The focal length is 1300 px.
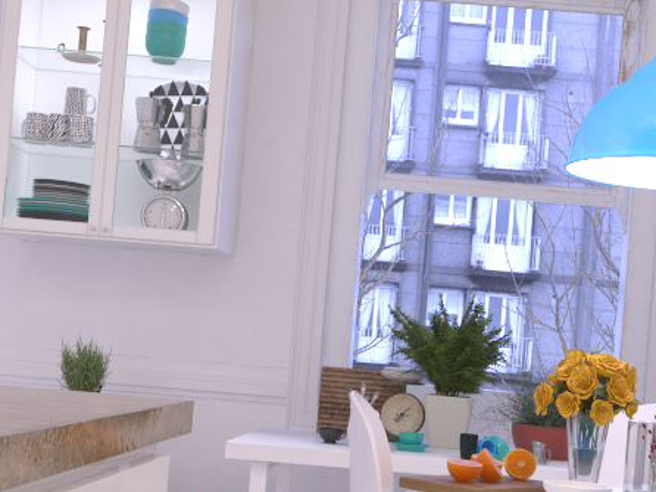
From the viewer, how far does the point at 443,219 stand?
827 centimetres

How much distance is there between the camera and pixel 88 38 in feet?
15.4

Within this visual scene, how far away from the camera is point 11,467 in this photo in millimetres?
1080

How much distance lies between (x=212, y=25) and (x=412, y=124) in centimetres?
91

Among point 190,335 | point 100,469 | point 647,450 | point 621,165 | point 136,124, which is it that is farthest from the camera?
point 190,335

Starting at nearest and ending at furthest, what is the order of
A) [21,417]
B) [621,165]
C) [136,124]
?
[21,417] < [621,165] < [136,124]

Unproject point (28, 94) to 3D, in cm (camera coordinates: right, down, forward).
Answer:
(-104, -53, 470)

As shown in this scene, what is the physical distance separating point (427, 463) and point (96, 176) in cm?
162

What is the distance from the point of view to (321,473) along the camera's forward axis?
16.0 ft

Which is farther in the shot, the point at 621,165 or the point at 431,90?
the point at 431,90

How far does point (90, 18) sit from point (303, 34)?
81 centimetres

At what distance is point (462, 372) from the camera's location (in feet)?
13.9

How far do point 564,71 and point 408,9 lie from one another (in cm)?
65

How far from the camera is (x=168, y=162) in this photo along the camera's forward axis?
4630mm

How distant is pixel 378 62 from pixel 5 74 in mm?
1394

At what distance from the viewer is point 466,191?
505cm

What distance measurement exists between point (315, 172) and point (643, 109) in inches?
85.4

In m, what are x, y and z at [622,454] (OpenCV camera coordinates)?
(0.83, 0.59, 3.60)

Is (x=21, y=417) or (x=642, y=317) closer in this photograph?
(x=21, y=417)

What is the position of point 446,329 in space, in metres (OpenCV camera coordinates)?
(0.39, 0.27, 4.23)

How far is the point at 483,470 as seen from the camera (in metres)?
2.89

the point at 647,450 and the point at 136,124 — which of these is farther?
the point at 136,124

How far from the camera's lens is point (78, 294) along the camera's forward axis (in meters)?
5.03
